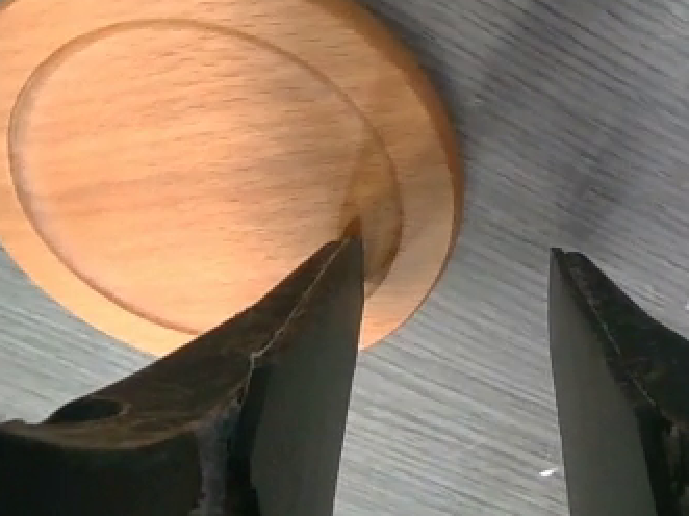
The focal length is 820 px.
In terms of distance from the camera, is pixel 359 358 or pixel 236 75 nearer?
pixel 236 75

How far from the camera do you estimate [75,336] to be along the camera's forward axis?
0.190 metres

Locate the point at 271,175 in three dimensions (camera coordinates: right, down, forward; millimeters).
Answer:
(-12, -14, 143)

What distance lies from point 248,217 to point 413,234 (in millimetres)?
29

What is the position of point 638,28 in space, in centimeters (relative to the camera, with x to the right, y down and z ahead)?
(4.6, -3.6, 12.1)

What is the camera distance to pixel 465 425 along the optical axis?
0.187 m

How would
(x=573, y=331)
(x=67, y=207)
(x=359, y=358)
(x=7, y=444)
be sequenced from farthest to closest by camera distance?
(x=359, y=358) > (x=67, y=207) > (x=573, y=331) > (x=7, y=444)

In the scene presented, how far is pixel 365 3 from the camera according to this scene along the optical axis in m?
0.127

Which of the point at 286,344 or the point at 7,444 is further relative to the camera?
the point at 286,344

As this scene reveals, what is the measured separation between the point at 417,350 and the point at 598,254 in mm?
45

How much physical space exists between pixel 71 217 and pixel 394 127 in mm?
63

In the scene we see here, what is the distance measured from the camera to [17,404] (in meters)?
0.209

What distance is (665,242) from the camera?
146 mm

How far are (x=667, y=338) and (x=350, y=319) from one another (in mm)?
55

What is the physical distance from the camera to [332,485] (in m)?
0.126

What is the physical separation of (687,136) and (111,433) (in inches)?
4.08

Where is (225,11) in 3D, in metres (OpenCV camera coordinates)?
(-0.018, -0.038, 0.125)

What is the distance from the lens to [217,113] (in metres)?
0.137

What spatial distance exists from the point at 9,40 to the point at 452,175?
0.074 metres

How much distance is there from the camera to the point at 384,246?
0.489ft

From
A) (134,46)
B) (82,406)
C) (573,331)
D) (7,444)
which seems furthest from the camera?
(134,46)

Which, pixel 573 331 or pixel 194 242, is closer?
pixel 573 331

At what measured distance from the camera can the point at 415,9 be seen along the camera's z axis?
126 millimetres
